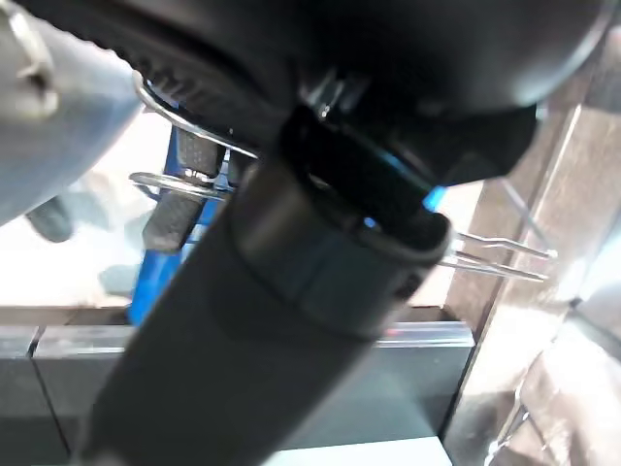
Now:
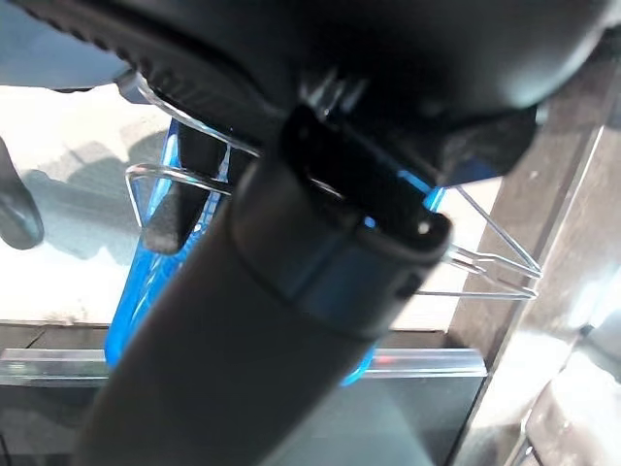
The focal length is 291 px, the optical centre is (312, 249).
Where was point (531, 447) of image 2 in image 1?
[527, 413]
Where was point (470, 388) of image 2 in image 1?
[459, 357]
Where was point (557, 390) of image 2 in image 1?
[548, 360]
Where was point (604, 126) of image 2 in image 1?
[581, 105]
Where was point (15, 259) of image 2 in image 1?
[47, 251]
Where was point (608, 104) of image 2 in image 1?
[587, 81]
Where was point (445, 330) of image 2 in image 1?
[441, 306]
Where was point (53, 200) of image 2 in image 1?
[77, 200]
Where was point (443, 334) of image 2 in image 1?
[439, 309]
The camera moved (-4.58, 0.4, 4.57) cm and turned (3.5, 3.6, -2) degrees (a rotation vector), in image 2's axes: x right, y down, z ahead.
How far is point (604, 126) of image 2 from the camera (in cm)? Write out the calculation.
In image 1: (581, 105)
Lens distortion: too large to triangulate
Estimated depth ≈ 41.2 cm
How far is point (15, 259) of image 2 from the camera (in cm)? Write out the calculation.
In image 1: (47, 251)
Lens distortion: small
Corrected for the turn = (47, 251) rotated by (-3.5, -3.6, 2) degrees = (11, 259)
Parallax in x = 11 - 15 = -4 px, too small to triangulate
Estimated depth ≈ 45.6 cm
